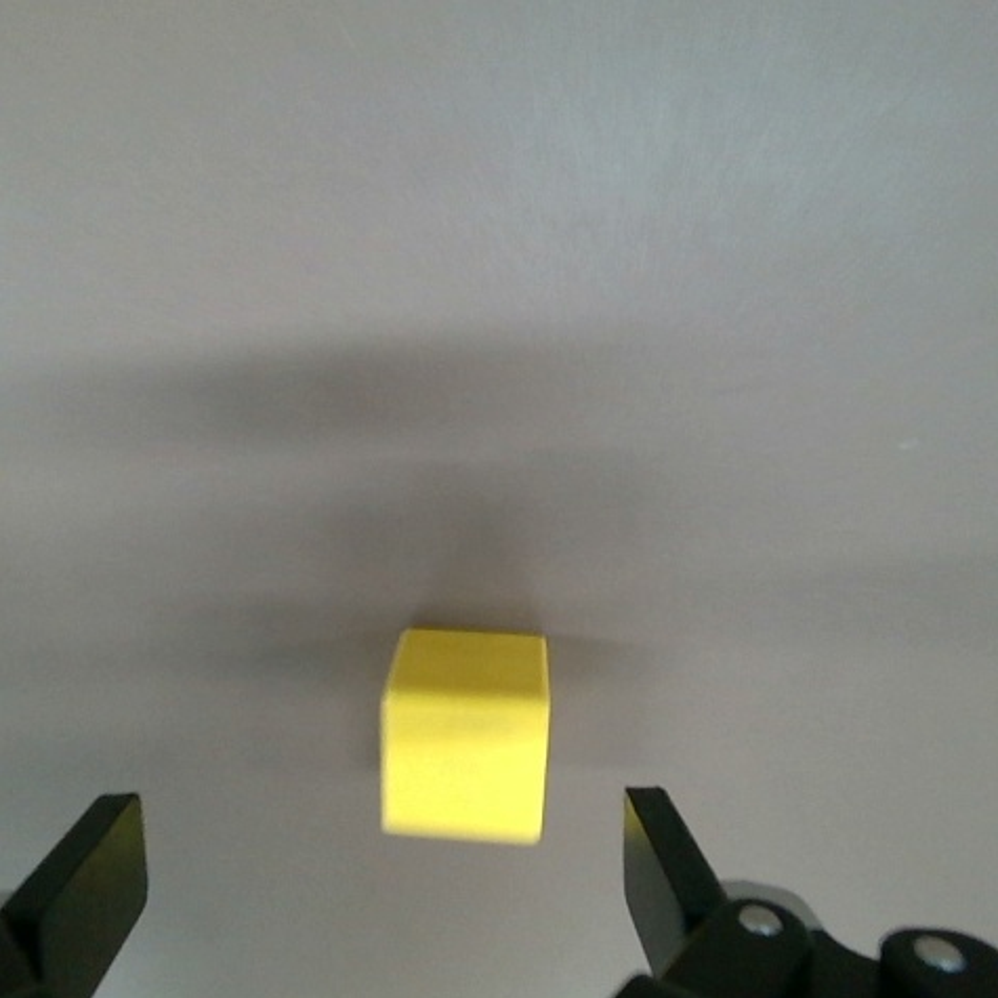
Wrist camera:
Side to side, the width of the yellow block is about 4.8 cm.
